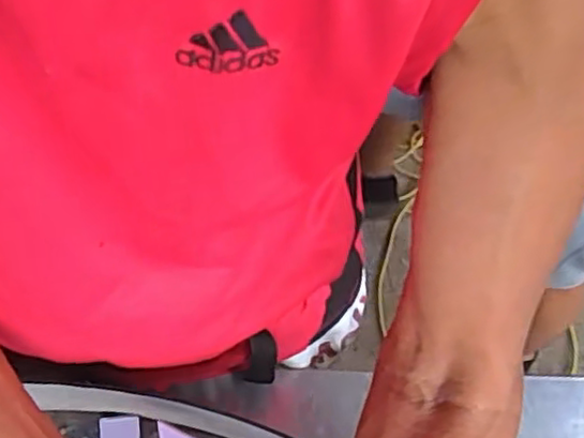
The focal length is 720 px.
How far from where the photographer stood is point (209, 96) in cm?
25.5

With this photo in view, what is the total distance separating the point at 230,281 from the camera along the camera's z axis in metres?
0.405

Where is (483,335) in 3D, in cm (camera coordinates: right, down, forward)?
(8.3, 5.1, 32.2)

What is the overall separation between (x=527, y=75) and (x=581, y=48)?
1.7cm

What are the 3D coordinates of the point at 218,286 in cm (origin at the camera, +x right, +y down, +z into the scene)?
(-4.3, 3.8, 40.4)

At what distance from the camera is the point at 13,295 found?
0.360 metres

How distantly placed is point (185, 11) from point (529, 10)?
0.335ft

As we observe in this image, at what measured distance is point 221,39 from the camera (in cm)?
23.4

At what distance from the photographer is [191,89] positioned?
251mm

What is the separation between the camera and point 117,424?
0.519 metres

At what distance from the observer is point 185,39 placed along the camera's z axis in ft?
0.766

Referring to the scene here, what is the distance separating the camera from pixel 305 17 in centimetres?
23.0

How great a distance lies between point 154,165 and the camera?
0.931 ft

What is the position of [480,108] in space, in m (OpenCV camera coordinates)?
(0.064, -0.038, 0.257)
